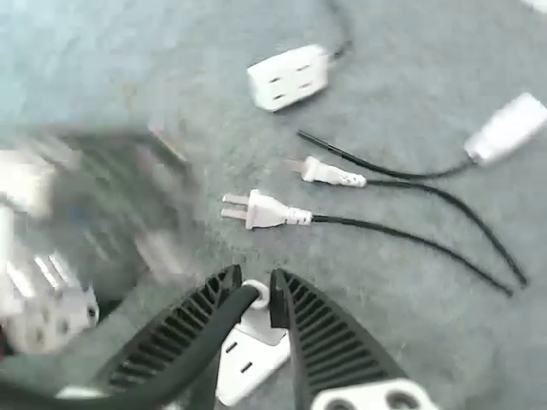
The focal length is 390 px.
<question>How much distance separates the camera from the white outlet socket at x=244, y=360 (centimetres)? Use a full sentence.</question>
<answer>Along the camera's viewing axis, the white outlet socket at x=244, y=360 is 20.0 cm out.</answer>
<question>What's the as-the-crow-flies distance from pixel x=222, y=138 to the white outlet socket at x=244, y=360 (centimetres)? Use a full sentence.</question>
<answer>The Euclidean distance from pixel x=222, y=138 to the white outlet socket at x=244, y=360 measures 13.6 cm.</answer>
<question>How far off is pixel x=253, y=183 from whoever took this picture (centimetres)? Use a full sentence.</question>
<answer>Looking through the camera, pixel x=253, y=183 is about 24.5 cm away.</answer>
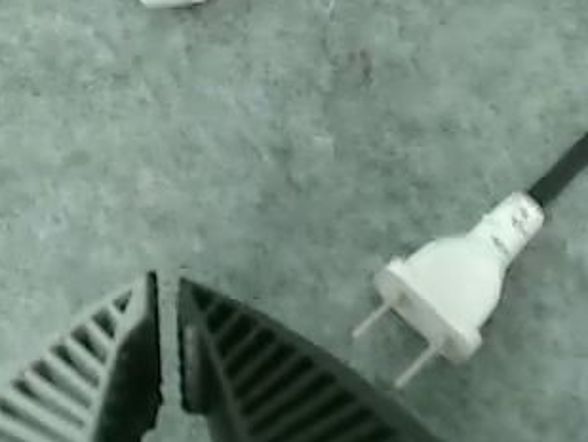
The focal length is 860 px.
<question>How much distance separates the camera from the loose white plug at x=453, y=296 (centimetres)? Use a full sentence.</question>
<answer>Along the camera's viewing axis, the loose white plug at x=453, y=296 is 16.9 cm out.</answer>
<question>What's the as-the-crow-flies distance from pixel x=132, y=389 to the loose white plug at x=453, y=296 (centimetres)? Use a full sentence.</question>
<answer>The Euclidean distance from pixel x=132, y=389 to the loose white plug at x=453, y=296 measures 8.1 cm.</answer>
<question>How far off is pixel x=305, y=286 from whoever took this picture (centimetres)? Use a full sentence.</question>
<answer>Looking through the camera, pixel x=305, y=286 is about 17.7 cm away.</answer>
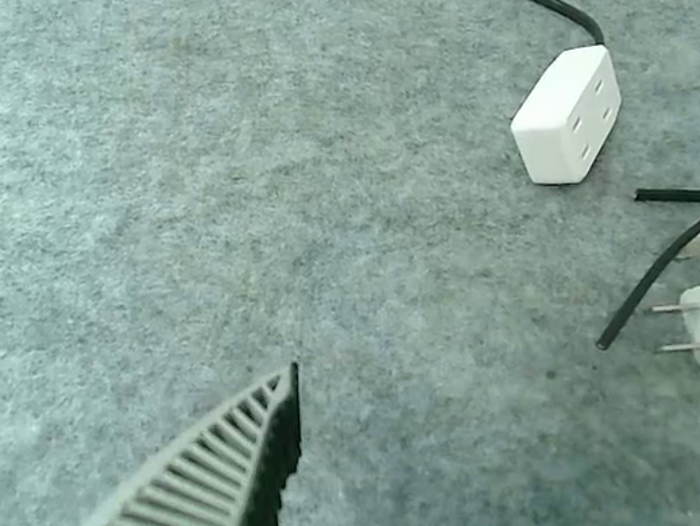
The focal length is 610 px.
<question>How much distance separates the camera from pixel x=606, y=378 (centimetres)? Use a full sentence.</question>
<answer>Along the camera's viewing axis, pixel x=606, y=378 is 17.8 cm out.</answer>
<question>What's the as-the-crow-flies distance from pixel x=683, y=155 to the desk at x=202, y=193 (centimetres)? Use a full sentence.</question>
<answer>The Euclidean distance from pixel x=683, y=155 to the desk at x=202, y=193 measures 16.1 cm.</answer>
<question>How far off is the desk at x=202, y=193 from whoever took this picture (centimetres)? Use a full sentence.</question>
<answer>Looking through the camera, the desk at x=202, y=193 is about 20.5 cm away.</answer>
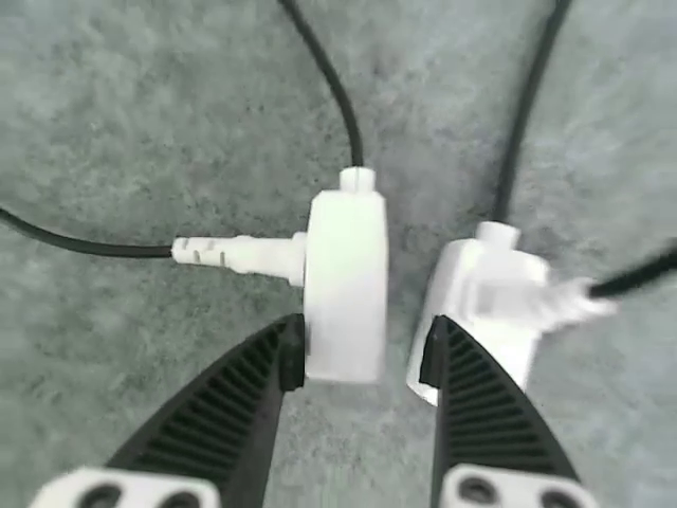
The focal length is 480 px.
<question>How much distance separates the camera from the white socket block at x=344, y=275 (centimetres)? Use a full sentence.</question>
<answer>Along the camera's viewing axis, the white socket block at x=344, y=275 is 12.9 cm out.</answer>
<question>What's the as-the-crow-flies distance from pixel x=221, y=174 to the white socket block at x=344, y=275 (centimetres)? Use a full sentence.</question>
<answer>The Euclidean distance from pixel x=221, y=174 to the white socket block at x=344, y=275 measures 5.2 cm.</answer>
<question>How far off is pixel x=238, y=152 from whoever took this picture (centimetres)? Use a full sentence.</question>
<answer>Looking through the camera, pixel x=238, y=152 is about 14.8 cm away.</answer>
